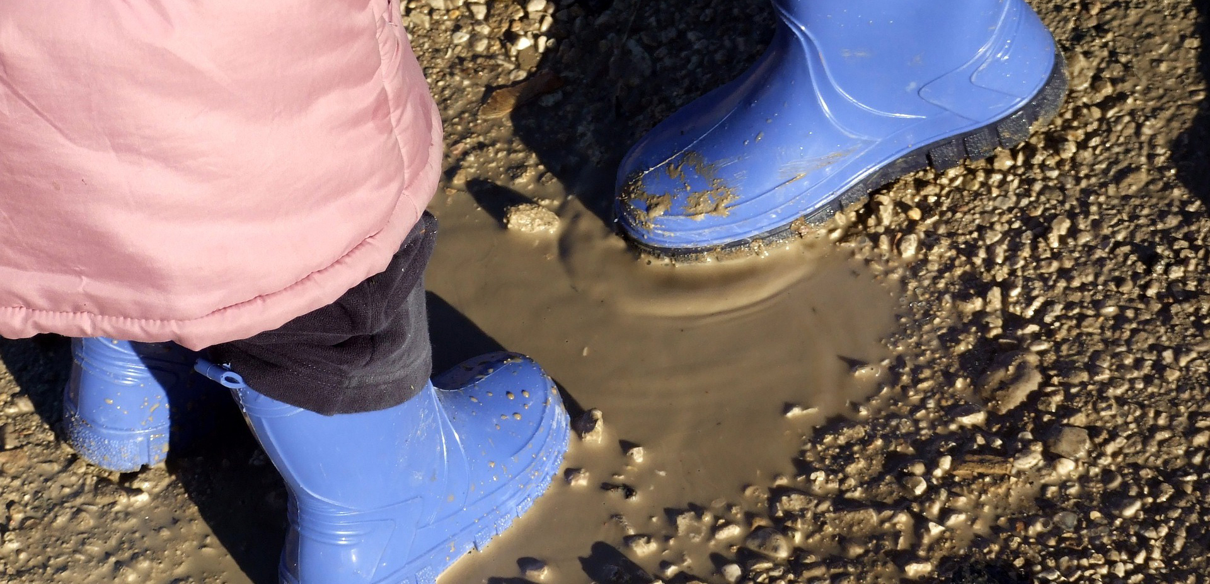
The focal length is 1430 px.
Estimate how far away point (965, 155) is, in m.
0.60
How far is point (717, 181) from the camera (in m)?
0.59
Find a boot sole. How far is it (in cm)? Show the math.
Location: (898, 166)
Endpoints: (648, 253), (1065, 97)
Size in the image = sqrt((1065 - 648)^2 + (253 - 97)^2) = 445 px
Physical size: about 18.5 cm
Distance from the camera = focal length * physical size / size in the image = 1430 * 18.5 / 445 = 59.4 cm
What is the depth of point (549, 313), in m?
0.59
